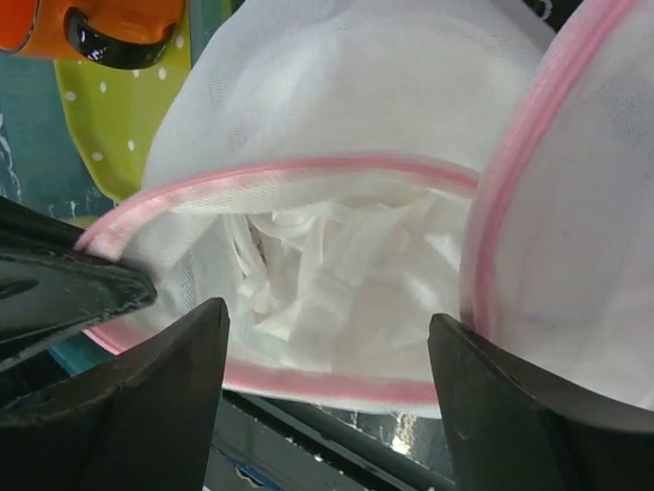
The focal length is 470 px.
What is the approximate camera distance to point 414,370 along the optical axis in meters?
0.164

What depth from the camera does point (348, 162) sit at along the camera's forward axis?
125mm

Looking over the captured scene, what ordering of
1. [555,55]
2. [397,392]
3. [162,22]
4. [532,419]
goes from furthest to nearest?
1. [162,22]
2. [397,392]
3. [555,55]
4. [532,419]

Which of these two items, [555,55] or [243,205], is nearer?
[555,55]

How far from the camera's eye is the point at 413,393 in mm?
160

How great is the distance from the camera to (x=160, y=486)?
0.300ft

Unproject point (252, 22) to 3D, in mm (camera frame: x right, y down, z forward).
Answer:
(-26, -78, 165)

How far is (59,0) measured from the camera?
0.220m

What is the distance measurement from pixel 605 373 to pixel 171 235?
143 mm

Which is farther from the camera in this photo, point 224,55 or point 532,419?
point 224,55

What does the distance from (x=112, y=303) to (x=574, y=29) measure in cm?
15.0

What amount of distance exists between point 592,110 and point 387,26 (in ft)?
0.205

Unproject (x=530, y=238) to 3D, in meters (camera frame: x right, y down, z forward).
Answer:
(0.054, -0.002, 0.123)

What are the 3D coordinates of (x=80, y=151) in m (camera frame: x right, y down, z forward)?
(-0.187, -0.071, 0.356)

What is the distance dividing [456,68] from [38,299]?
0.145m

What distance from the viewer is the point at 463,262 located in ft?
0.403

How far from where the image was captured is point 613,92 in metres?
0.111

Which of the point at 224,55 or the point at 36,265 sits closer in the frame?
the point at 36,265

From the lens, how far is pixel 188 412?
0.109 metres

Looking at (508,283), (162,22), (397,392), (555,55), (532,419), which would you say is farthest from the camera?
(162,22)

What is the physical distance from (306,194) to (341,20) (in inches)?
2.21

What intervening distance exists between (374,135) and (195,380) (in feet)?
0.278

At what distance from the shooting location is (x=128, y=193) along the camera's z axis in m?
0.343
